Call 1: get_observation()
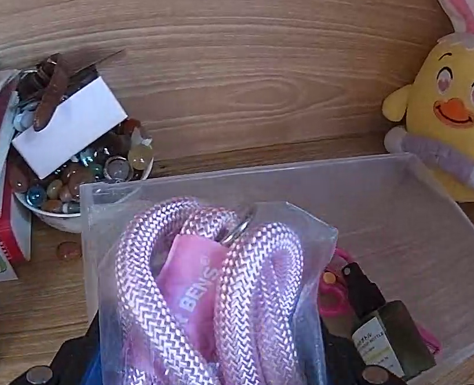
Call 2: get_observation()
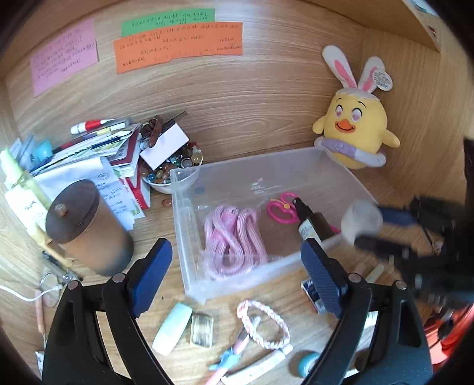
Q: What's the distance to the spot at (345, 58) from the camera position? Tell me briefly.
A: It's roughly 25.2 cm from the lens.
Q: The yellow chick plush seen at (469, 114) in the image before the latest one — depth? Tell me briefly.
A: It's about 28.2 cm away.
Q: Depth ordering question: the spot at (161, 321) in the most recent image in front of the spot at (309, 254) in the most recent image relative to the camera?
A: no
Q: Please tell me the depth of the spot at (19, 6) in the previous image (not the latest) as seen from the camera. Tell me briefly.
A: Roughly 19.5 cm from the viewpoint.
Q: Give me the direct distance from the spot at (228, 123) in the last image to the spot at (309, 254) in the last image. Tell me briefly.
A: The distance is about 29.7 cm.
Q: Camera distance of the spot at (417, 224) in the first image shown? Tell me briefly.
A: Roughly 27.4 cm from the viewpoint.
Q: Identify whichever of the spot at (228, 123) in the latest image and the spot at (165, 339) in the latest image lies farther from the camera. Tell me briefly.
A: The spot at (228, 123) in the latest image is deeper.
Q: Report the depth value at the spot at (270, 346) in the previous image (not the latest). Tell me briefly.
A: The depth is 9.1 cm.
